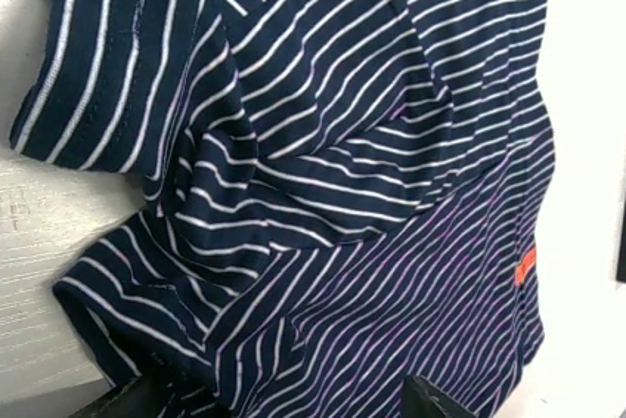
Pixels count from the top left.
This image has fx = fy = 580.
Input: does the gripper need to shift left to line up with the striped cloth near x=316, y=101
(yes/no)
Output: No.
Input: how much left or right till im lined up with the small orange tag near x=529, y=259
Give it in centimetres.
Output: 13.5 centimeters to the right.
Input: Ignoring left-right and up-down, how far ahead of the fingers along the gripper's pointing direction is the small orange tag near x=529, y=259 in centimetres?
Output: About 14.8 centimeters.
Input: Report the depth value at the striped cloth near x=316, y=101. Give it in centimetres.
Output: About 16.2 centimeters.
